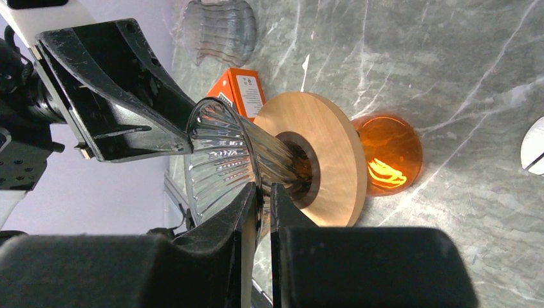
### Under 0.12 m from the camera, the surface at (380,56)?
no

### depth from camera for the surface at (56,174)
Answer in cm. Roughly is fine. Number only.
71

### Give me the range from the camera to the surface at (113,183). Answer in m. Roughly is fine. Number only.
0.81

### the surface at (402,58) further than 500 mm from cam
no

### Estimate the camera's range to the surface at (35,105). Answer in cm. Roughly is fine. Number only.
25

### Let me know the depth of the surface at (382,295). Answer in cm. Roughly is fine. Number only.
3

